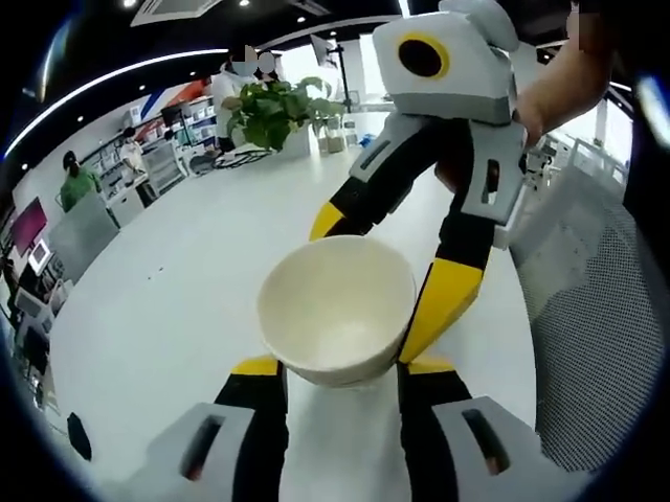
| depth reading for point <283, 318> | 9cm |
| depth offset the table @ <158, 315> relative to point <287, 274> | 14cm |
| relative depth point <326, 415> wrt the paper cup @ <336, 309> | 5cm |
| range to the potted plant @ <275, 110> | 53cm |
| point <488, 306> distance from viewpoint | 21cm |
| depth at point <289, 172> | 61cm |
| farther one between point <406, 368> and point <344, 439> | Point <344, 439> |
